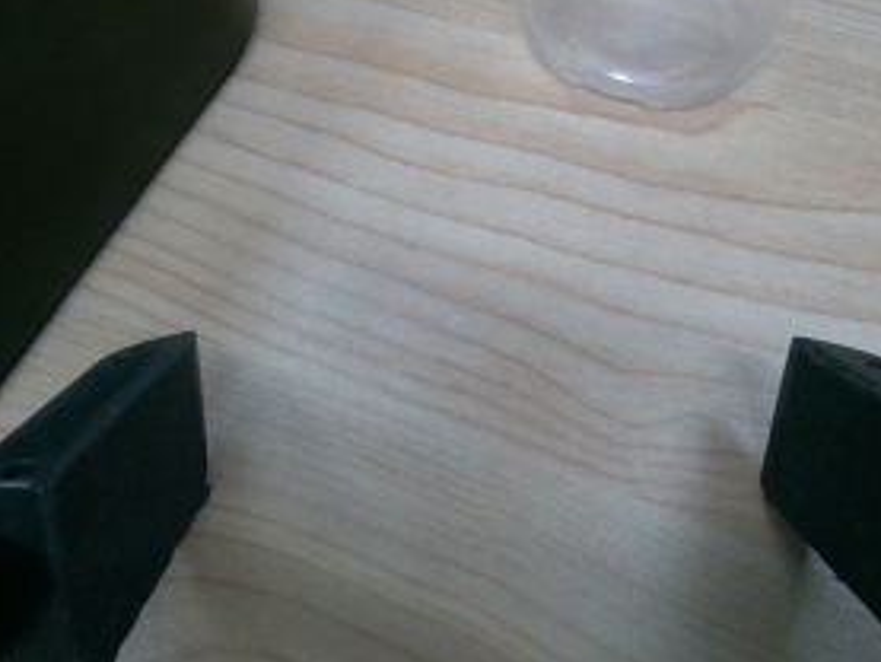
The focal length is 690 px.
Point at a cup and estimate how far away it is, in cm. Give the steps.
Location: (653, 33)
Opposite edges: (529, 35), (771, 35)
Size in the image = 771 − 529 = 242 px
Physical size ≈ 5.0 cm
Depth = focal length × physical size / size in the image = 690 × 5.0 / 242 = 14.3 cm
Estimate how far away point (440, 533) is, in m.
0.098
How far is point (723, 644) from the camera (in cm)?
9.1
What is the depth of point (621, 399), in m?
0.106
